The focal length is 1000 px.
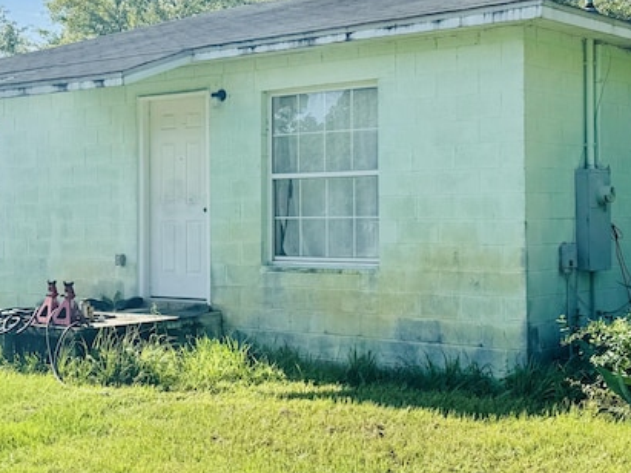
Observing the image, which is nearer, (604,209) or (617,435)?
(617,435)

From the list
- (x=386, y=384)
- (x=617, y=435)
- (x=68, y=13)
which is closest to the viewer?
(x=617, y=435)

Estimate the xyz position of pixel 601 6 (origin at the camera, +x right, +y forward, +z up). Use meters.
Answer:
(6.19, 21.44, 4.97)

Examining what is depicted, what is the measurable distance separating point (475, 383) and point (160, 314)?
11.1 ft

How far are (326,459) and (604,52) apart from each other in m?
4.98

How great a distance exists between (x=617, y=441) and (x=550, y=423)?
0.62 metres

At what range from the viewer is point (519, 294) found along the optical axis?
7.97 meters

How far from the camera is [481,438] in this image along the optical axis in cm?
631

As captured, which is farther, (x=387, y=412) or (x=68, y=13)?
(x=68, y=13)

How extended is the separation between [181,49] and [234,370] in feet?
10.4

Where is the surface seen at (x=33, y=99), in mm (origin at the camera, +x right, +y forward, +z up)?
(-3217, 11263, 1564)

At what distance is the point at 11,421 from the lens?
22.9 feet

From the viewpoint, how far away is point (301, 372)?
8.58 meters

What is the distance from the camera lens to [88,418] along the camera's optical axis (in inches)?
276

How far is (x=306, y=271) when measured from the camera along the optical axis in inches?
362

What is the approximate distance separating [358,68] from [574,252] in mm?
2464

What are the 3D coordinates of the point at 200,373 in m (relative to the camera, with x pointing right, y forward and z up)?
(-0.96, 8.38, -1.15)

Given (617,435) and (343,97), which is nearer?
(617,435)

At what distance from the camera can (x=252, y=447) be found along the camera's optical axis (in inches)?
244

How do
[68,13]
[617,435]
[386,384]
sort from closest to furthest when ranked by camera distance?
1. [617,435]
2. [386,384]
3. [68,13]

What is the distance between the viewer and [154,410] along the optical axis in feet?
23.9

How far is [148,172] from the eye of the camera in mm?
10468

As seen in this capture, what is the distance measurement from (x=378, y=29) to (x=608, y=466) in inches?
161
